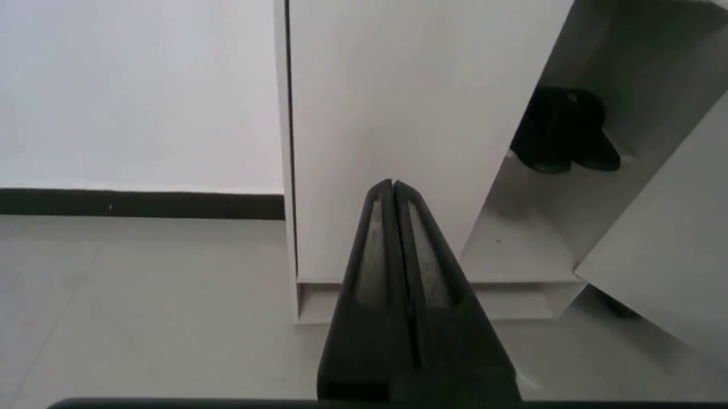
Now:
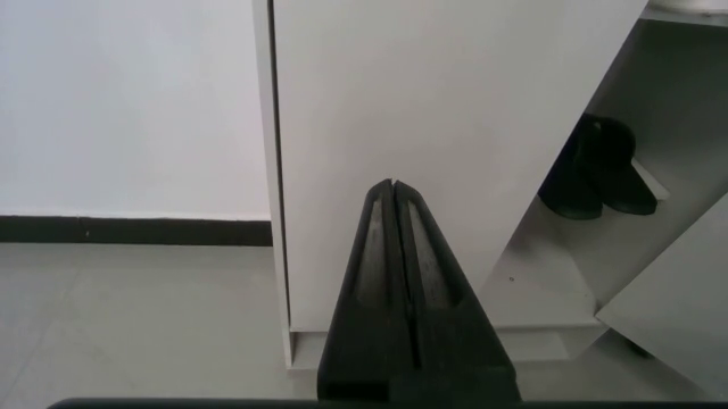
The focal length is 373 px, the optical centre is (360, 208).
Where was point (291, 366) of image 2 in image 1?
[298, 320]
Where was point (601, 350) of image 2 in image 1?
[582, 308]
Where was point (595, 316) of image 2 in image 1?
[574, 272]
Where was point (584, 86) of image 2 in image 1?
[542, 46]
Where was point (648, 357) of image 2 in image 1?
[627, 316]
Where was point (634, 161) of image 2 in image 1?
[604, 128]
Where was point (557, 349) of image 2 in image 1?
[542, 308]
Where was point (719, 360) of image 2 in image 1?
[678, 302]
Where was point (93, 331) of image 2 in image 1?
[118, 291]
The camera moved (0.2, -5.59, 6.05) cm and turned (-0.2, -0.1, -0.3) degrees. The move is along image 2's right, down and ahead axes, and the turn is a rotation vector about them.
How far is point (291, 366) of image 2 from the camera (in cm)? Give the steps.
Match in image 1: (298, 320)
Lens distortion: small
Corrected for the turn = (298, 320) rotated by (0.2, 0.1, 0.3) degrees = (298, 318)
Parallax in y = 318 − 366 = -48 px
Pixels from centre = 318 − 208 = 110 px
Depth = (focal length × move down − pixels from centre × move ahead) ÷ parallax = (373 × (-5.59) − 110 × 6.05) ÷ (-48) = (-2085.07 − 665.5) ÷ (-48) = -2750.57 ÷ (-48) = 57.3 cm
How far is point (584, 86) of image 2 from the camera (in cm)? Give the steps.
Match in image 1: (542, 46)
Lens distortion: small
Corrected for the turn = (542, 46) rotated by (0.2, 0.1, 0.3) degrees = (544, 45)
Parallax in y = 45 − 86 = -41 px
Pixels from centre = 45 − 208 = -163 px
Depth = (focal length × move down − pixels from centre × move ahead) ÷ parallax = (373 × (-5.59) − (-163) × 6.05) ÷ (-41) = (-2085.07 − (-986.15)) ÷ (-41) = -1098.92 ÷ (-41) = 26.8 cm
